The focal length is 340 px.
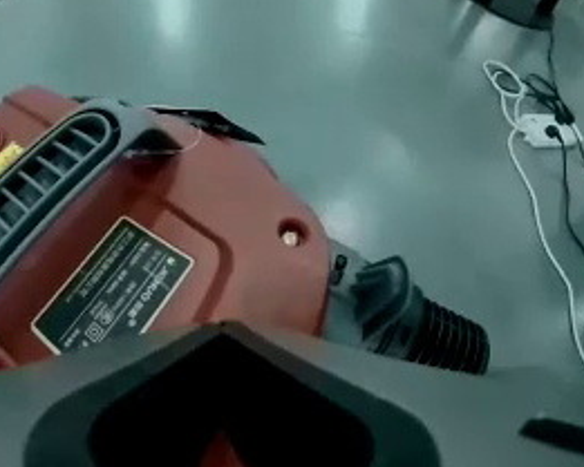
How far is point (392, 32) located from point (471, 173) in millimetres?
559

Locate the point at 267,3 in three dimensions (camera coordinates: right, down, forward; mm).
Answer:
(-56, -774, 986)

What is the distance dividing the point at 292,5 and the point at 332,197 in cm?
74.6

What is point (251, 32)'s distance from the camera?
908 millimetres

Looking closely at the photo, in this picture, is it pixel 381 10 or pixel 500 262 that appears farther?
pixel 381 10

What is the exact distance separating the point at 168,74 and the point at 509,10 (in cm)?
150.1

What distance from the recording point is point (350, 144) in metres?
0.79

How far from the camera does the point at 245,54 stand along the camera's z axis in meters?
0.86

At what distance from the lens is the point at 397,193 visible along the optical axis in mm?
765

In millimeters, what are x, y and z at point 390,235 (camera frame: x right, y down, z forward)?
(204, 8, 720)

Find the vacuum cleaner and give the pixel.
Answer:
(112, 231)

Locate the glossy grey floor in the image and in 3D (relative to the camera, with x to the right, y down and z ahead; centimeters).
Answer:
[403,18], at (43.4, -74.3, 107.1)

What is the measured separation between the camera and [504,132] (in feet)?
3.00

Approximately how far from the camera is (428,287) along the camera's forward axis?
69.4cm

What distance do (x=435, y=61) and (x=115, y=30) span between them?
1.03 metres

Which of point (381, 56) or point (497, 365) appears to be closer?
point (497, 365)

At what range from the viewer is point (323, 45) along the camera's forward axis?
3.050 feet

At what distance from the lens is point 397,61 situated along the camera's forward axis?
0.96m
